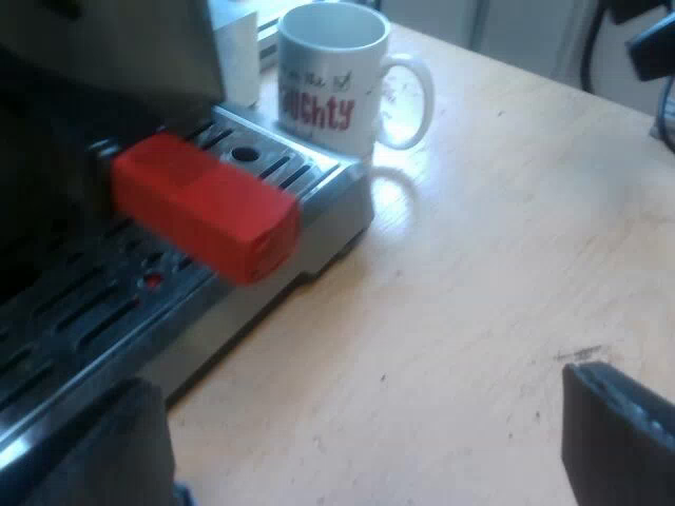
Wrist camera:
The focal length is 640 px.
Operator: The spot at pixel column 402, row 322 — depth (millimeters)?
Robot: Around 375 millimeters.
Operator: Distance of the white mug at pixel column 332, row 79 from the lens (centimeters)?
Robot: Around 41.0 centimeters.
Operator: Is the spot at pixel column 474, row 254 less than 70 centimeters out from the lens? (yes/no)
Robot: Yes.
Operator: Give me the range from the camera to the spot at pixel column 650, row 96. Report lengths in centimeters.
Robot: Around 59.4 centimeters.
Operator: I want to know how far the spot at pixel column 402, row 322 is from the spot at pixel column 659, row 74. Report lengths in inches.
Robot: Around 7.7 inches.
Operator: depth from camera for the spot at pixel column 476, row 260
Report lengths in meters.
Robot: Around 0.418 meters.
